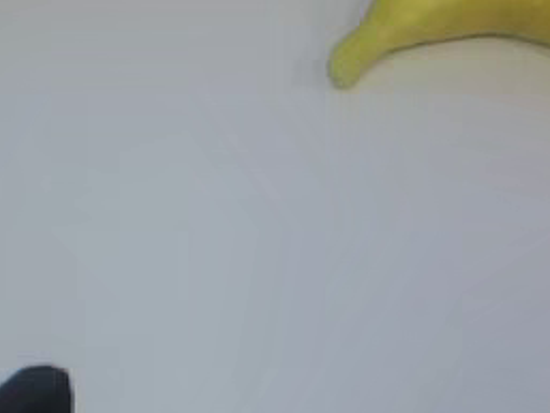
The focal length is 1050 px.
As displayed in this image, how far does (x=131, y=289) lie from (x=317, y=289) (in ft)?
0.22

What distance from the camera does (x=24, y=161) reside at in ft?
1.37

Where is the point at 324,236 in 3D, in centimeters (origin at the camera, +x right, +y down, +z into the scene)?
(1.8, 1.1, 39.2)

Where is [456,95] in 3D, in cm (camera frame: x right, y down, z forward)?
(7.5, -4.6, 42.7)

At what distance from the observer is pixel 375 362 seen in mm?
362

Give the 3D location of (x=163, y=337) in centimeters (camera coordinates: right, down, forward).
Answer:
(-3.9, 4.5, 37.2)

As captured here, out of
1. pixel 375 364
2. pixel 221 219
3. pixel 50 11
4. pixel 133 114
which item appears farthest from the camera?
pixel 50 11

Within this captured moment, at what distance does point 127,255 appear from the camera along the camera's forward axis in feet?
1.28

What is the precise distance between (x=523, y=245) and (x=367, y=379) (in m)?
0.08

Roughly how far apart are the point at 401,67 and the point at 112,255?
0.14m

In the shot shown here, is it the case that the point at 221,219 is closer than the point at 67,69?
Yes

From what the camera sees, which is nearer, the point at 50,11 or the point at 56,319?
the point at 56,319

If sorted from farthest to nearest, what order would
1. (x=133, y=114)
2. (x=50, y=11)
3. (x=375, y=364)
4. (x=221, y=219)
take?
(x=50, y=11)
(x=133, y=114)
(x=221, y=219)
(x=375, y=364)

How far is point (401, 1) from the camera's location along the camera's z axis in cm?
42.3

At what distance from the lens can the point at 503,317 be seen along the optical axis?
14.55 inches

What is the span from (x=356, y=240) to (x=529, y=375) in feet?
0.26

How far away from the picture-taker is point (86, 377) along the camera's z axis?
1.197 feet

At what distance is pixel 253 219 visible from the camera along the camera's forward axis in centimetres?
39.7

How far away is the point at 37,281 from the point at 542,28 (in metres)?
0.22

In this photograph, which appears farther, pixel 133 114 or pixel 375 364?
pixel 133 114

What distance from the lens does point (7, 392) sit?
0.370 ft

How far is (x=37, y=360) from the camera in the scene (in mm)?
369

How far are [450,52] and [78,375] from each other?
7.91 inches
